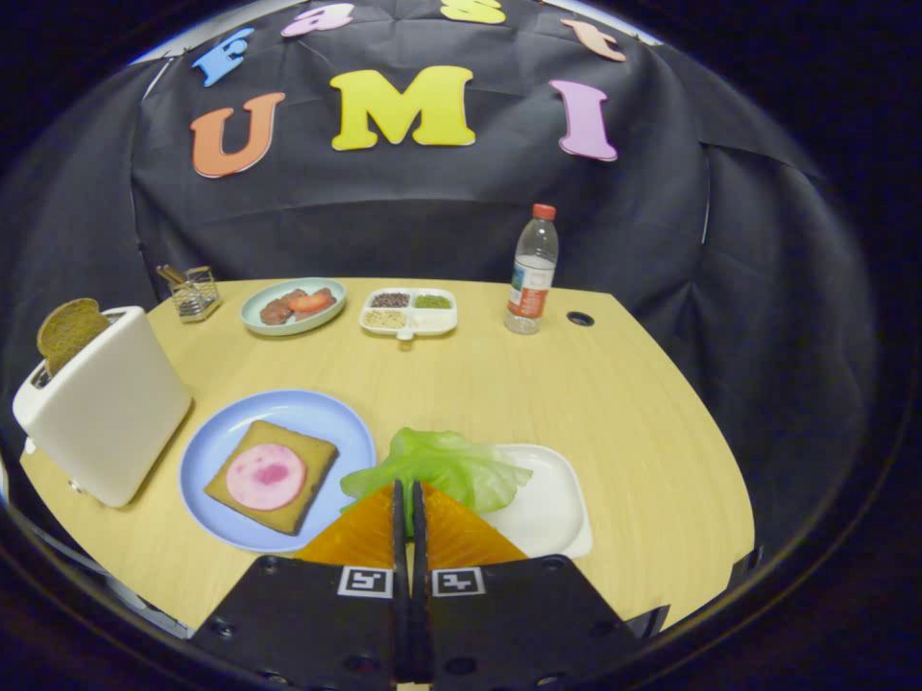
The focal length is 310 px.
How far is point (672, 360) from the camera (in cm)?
75.6
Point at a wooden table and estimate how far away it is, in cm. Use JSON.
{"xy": [565, 393], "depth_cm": 36.7}
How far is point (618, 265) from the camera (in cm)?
71.0
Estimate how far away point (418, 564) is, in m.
0.073
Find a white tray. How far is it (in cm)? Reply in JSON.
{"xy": [548, 509], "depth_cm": 21.7}
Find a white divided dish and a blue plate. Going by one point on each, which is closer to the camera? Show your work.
White divided dish: pixel (409, 312), depth ≈ 52.0 cm
Blue plate: pixel (233, 437), depth ≈ 28.3 cm
Comparison: 28.3 < 52.0
Closer: blue plate
